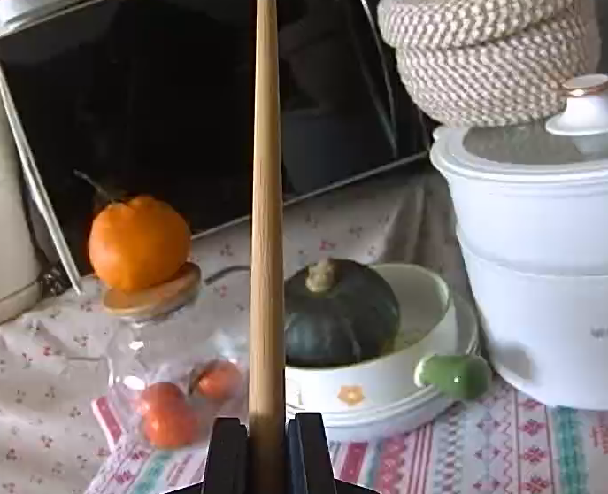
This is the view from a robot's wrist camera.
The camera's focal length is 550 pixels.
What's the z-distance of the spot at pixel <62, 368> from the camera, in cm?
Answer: around 66.6 centimeters
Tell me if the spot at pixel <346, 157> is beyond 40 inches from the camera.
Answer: no
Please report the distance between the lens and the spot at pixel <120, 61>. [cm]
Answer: around 56.6 centimeters
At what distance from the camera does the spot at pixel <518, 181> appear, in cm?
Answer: around 36.8 centimeters
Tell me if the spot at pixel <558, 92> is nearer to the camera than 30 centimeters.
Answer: no
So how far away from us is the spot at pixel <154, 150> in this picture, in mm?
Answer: around 600 millimeters
